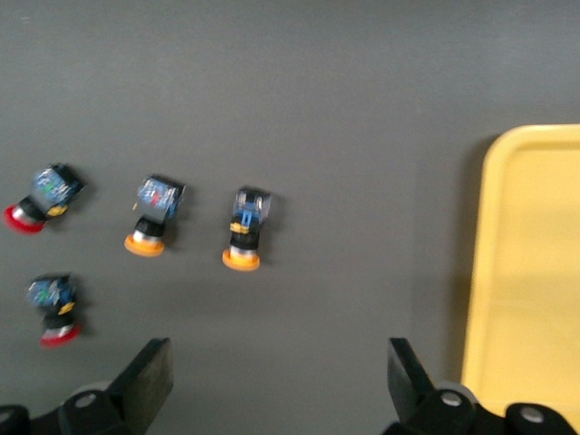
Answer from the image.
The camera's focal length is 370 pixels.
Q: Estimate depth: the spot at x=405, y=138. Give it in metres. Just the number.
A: 0.356
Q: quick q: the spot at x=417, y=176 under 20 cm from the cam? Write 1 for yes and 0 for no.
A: 0
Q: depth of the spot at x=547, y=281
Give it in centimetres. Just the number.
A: 37.0
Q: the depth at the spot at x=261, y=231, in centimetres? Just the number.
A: 39.5
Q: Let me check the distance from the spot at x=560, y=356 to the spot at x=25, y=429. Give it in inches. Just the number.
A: 18.6
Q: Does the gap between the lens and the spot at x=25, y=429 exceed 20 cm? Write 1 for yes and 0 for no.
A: 0
